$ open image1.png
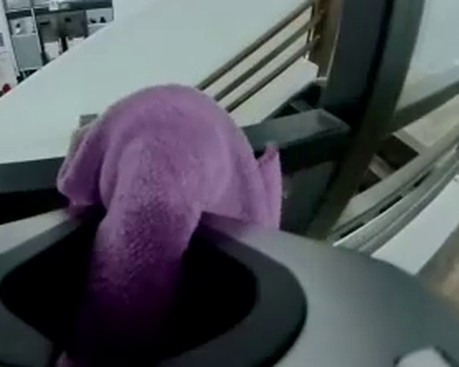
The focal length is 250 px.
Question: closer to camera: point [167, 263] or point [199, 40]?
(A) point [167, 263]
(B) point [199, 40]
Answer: A

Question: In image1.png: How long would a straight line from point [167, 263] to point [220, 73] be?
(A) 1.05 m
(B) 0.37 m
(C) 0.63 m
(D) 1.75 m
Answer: D

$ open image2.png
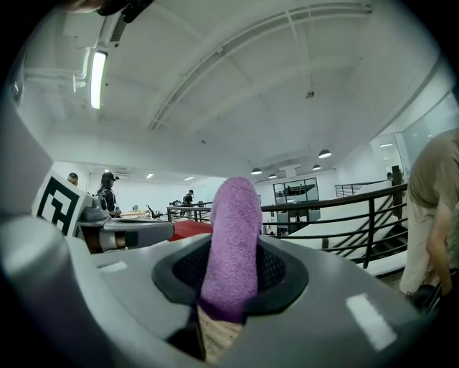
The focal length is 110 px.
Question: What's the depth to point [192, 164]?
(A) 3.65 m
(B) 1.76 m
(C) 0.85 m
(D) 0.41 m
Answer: A

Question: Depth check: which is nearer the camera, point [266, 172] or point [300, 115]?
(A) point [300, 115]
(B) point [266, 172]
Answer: A

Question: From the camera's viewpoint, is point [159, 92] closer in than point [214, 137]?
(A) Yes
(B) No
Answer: A

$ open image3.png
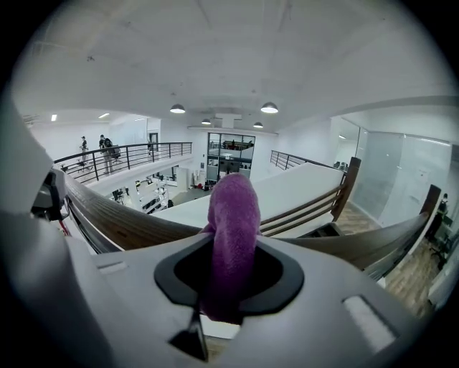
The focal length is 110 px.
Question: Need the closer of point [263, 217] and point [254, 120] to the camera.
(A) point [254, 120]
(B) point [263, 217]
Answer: B

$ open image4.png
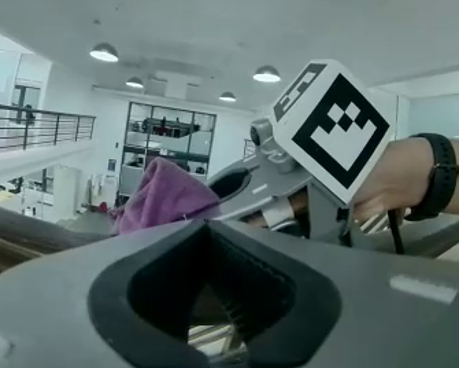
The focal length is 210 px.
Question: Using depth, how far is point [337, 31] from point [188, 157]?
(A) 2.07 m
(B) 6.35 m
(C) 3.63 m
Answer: B

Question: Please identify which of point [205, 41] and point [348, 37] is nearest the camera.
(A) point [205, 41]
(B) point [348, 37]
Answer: B

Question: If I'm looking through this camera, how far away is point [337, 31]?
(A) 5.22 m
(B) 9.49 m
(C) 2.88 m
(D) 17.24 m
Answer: C

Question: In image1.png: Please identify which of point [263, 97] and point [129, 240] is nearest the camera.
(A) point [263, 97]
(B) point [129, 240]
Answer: B

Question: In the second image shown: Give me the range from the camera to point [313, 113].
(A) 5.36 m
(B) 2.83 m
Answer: B

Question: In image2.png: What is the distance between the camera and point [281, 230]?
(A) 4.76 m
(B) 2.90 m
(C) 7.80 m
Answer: C

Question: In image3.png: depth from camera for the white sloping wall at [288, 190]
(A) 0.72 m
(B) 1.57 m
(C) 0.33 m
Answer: B

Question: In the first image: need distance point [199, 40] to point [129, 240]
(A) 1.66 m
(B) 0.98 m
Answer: A

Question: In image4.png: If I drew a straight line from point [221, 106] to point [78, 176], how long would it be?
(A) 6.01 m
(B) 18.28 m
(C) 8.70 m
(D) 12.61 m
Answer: A

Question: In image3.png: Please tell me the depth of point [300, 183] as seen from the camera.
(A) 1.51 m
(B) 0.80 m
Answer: A

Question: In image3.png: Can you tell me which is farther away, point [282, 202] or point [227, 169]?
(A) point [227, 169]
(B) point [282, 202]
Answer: A

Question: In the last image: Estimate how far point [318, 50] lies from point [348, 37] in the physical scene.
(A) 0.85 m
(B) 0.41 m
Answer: A

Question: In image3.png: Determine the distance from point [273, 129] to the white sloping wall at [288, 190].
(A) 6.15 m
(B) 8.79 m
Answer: A

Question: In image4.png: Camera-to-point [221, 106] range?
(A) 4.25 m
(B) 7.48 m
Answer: B

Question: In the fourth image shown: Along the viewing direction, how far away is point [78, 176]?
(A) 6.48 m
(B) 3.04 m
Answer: A

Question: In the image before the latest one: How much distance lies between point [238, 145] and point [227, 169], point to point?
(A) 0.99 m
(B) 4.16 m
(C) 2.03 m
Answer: C

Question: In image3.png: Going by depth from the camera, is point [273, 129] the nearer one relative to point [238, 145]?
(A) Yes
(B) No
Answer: A

